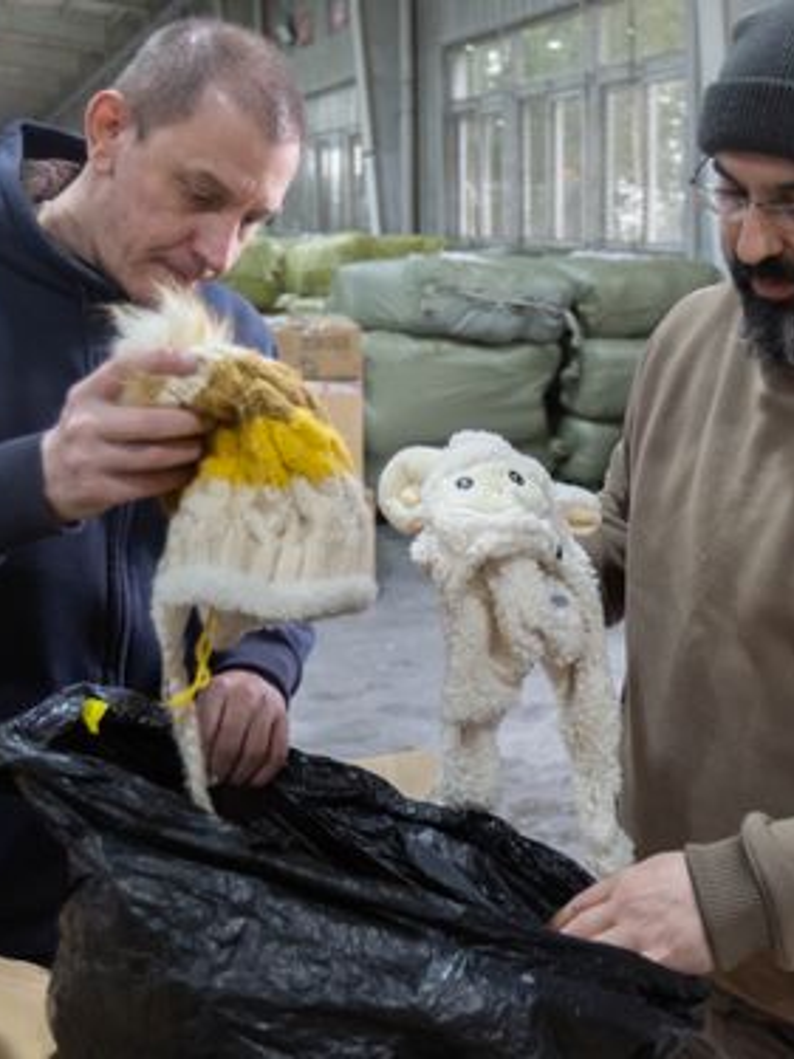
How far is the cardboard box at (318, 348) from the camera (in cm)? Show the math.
Edge pixels: (276, 349), (362, 349)
True span: about 35.1 cm
Apparent span = 362 - 276 = 86 px
Focal length: about 1320 px
Depth = focal length * true span / apparent span = 1320 * 35.1 / 86 = 538.7 cm
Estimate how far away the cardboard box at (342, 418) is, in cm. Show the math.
Edge pixels: (316, 380), (363, 470)
True span: about 39.5 cm
Apparent span = sqrt((363 - 316)^2 + (470 - 380)^2) = 102 px
Depth = focal length * true span / apparent span = 1320 * 39.5 / 102 = 511.2 cm
